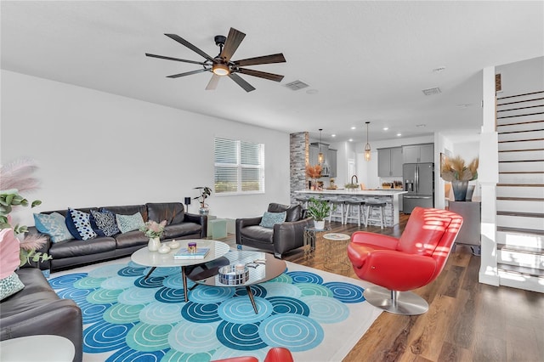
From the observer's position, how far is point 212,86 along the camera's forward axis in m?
3.15

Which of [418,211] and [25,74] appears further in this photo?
[25,74]

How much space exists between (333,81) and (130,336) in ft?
13.0

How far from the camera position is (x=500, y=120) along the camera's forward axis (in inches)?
180

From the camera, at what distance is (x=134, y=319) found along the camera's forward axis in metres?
2.34

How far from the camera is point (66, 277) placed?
10.9 ft

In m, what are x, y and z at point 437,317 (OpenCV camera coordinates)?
(1.52, 1.26, 2.39)

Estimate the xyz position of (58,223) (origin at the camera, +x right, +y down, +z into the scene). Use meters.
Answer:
(-2.99, 0.60, 3.62)

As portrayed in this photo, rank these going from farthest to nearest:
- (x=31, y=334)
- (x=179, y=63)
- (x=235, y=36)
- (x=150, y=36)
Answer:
(x=179, y=63) > (x=150, y=36) > (x=235, y=36) > (x=31, y=334)

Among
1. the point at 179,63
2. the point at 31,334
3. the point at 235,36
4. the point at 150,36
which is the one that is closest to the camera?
the point at 31,334

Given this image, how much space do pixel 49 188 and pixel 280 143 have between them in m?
5.67

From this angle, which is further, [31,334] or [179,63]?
[179,63]

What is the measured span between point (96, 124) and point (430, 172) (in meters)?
9.16

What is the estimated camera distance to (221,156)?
6.47 m

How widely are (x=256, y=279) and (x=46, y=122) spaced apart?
13.3ft

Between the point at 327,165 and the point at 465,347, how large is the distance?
7.70m

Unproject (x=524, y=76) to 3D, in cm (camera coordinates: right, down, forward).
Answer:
(420, -173, 430)

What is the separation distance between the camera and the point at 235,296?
2.78 metres

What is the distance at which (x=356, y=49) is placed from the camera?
3.03m

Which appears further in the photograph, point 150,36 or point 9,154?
point 9,154

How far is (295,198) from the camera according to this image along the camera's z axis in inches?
329

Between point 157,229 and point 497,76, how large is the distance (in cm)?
557

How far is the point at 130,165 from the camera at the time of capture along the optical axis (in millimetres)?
4855
